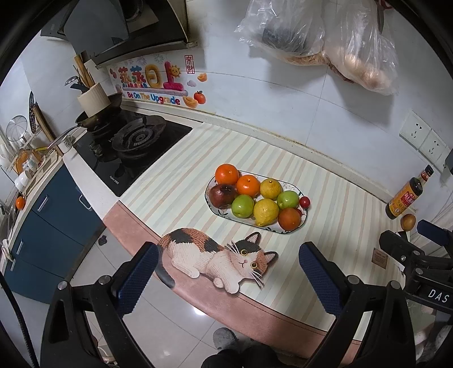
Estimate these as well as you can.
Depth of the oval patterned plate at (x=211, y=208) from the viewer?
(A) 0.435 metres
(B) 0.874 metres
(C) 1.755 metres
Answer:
A
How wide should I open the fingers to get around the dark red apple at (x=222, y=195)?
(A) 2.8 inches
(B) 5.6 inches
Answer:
A
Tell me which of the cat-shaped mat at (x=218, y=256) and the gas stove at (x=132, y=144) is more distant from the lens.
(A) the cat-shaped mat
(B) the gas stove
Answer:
B
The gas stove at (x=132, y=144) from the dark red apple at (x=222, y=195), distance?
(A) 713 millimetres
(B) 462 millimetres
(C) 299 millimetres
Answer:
B
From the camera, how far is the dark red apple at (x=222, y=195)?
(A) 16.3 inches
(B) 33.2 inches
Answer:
A
